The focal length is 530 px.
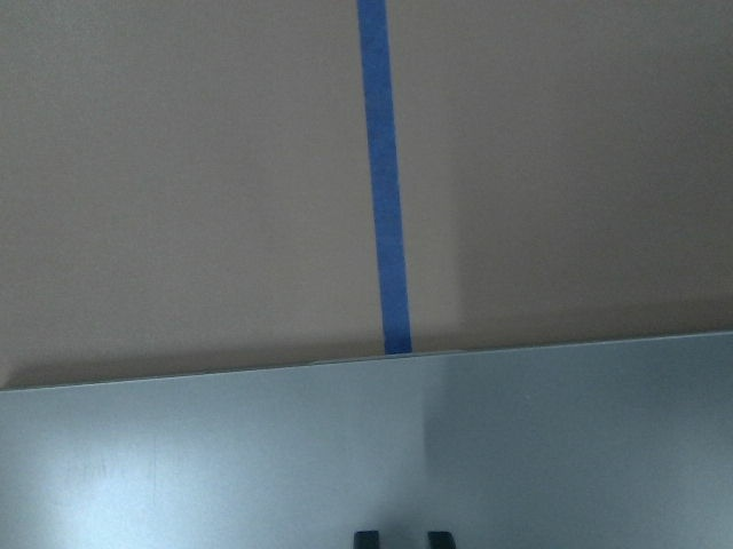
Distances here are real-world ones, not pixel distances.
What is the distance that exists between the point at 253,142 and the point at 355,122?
0.124 ft

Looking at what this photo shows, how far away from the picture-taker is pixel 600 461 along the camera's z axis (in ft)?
0.617

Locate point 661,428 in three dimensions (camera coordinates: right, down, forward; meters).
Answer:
(0.104, 0.053, 0.187)

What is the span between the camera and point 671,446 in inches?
7.36

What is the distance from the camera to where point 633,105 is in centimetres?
18.9

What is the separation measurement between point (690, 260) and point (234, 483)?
0.184 metres

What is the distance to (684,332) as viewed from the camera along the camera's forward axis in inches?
7.65

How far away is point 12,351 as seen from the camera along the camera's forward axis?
0.203 m

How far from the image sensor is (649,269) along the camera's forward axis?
7.60 inches

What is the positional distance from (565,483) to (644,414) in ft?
0.121

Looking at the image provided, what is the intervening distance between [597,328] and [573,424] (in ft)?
0.118

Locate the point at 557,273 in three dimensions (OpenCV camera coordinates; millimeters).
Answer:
(70, -1, 194)

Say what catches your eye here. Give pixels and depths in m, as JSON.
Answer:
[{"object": "lid", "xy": [229, 456], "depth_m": 0.192}]

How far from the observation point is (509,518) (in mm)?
190

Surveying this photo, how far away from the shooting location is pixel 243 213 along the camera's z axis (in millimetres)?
196
